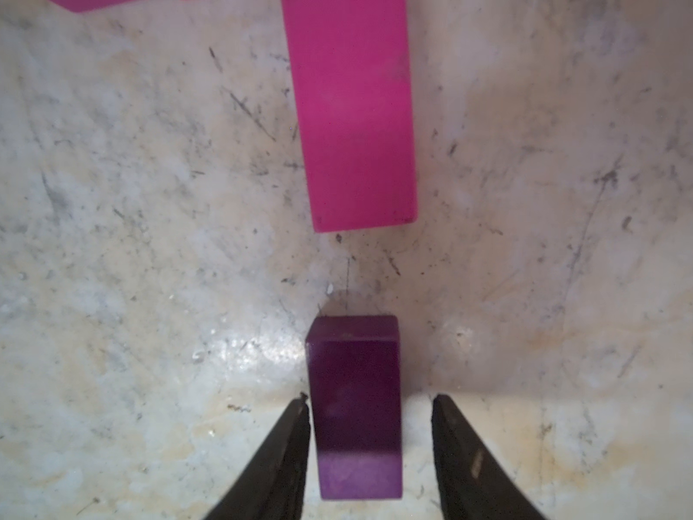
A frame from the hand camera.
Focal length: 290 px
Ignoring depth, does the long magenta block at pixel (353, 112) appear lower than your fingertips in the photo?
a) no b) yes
a) no
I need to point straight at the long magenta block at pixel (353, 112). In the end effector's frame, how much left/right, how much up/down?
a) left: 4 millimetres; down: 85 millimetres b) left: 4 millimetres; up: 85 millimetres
b) left: 4 millimetres; up: 85 millimetres
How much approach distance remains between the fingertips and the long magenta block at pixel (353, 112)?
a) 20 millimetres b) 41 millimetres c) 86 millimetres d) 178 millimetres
a) 20 millimetres
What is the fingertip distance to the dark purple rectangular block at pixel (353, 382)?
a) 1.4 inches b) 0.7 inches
b) 0.7 inches
